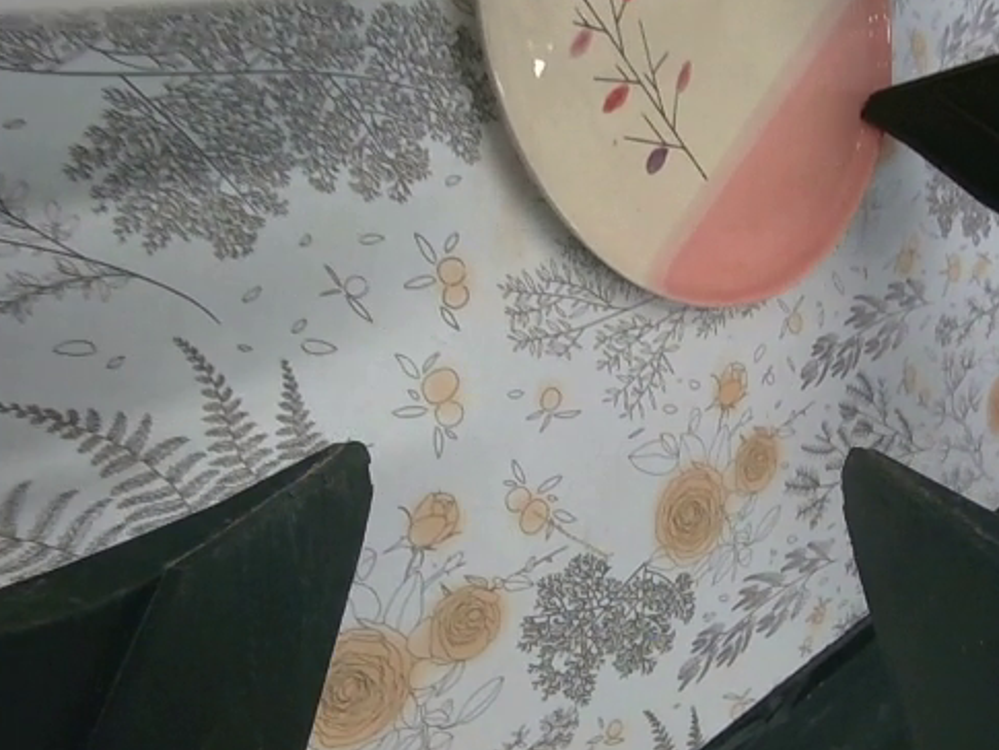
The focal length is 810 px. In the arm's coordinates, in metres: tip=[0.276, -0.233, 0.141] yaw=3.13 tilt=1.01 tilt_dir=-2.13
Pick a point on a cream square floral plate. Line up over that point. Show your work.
Cream square floral plate: pixel (680, 93)
Going straight down, the gripper lands at: (352, 404)
Error right in the picture ≈ 0.122 m
Error up in the picture ≈ 0.109 m
Picture right, in the arm's axes = (cos(yaw), sin(yaw)) = (cos(3.13), sin(3.13)) = (-1.000, 0.012)
Picture up, in the arm's axes = (-sin(yaw), cos(yaw)) = (-0.012, -1.000)
Move = error right × picture right + error up × picture up = 0.122 × (-1.000, 0.012) + 0.109 × (-0.012, -1.000) = (-0.123, -0.108) m
Goal = tip + move = (0.276, -0.233) + (-0.123, -0.108) = (0.153, -0.341) m
Distance to move = √((-0.123)² + (-0.108)²) = 0.164 m
Lined up before moving (within 0.02 m)? 0.164 ≥ 0.02, so no
